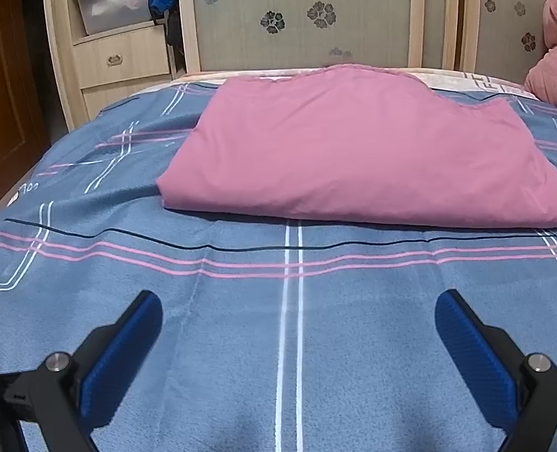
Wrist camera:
**Question:** Tell me the distance from the viewpoint to the blue plaid sheet at (297, 341).
(A) 41.0 cm
(B) 70.0 cm
(C) 24.0 cm
(D) 14.1 cm
**Answer:** C

**Question:** Tell me the distance from the viewpoint to the surface at (124, 59).
(A) 107.2 cm
(B) 62.2 cm
(C) 317.8 cm
(D) 184.6 cm
**Answer:** A

**Question:** Tell me the distance from the viewpoint to the surface at (505, 228).
(A) 11.0 cm
(B) 15.9 cm
(C) 33.2 cm
(D) 23.0 cm
**Answer:** C

**Question:** Tell me the distance from the viewpoint to the surface at (297, 211).
(A) 16.1 cm
(B) 35.2 cm
**Answer:** B

**Question:** Tell me the distance from the viewpoint to the surface at (384, 115).
(A) 39.5 cm
(B) 25.8 cm
(C) 60.6 cm
**Answer:** A

